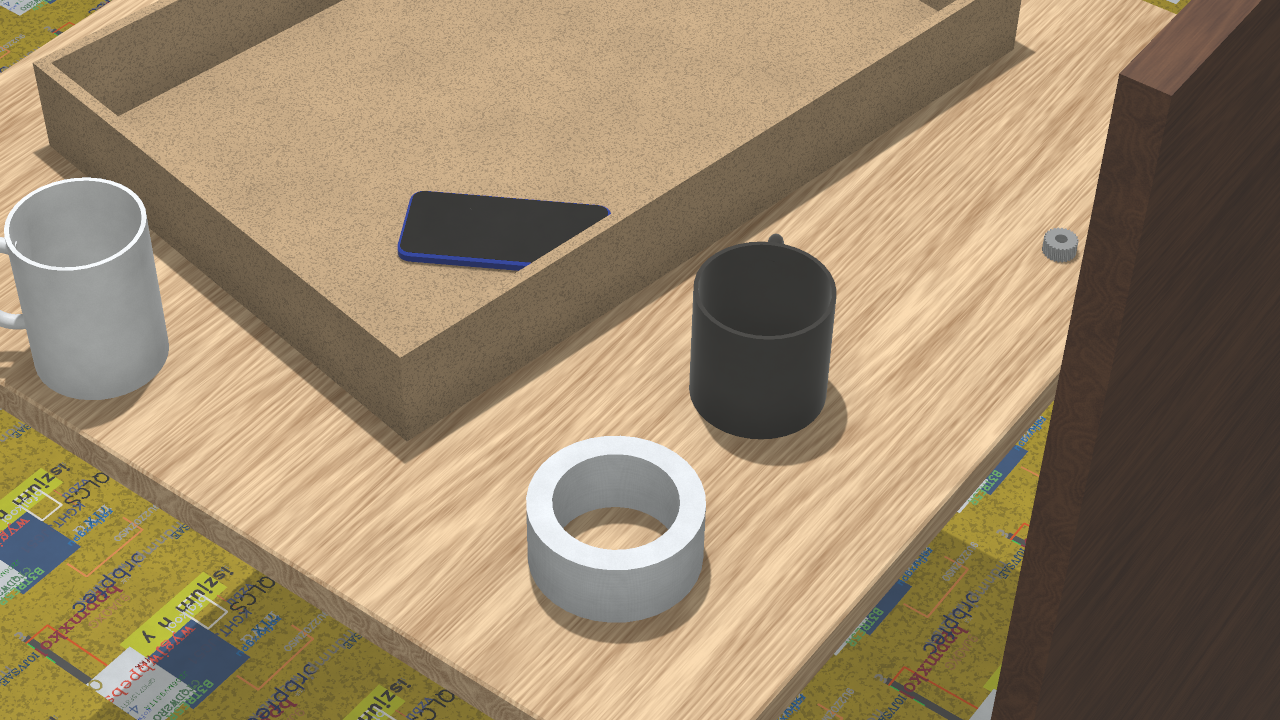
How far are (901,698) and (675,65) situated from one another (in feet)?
2.958

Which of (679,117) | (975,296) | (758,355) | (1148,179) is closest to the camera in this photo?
(1148,179)

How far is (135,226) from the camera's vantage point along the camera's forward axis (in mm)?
1510

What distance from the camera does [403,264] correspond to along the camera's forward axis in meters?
1.612

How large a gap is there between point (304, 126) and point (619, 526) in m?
0.444

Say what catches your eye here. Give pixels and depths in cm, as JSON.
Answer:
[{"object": "phone", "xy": [489, 229], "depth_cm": 162.6}, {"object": "gear", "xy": [1060, 244], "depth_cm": 162.3}]

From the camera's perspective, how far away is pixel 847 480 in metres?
1.481

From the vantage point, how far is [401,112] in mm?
1728

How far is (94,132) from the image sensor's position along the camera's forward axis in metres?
1.627

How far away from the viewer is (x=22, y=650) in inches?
96.66

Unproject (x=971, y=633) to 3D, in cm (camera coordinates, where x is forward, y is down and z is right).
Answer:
(249.0, 28.8, 35.0)

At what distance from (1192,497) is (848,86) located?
60.7 centimetres

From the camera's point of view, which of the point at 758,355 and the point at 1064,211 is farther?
the point at 1064,211

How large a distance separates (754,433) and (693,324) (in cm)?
8.1

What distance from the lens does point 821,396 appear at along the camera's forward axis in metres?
1.510

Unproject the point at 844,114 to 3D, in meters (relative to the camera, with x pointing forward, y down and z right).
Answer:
(1.670, -0.174, 0.145)

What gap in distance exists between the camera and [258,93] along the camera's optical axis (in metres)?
1.741

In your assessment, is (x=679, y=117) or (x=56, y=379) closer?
(x=56, y=379)
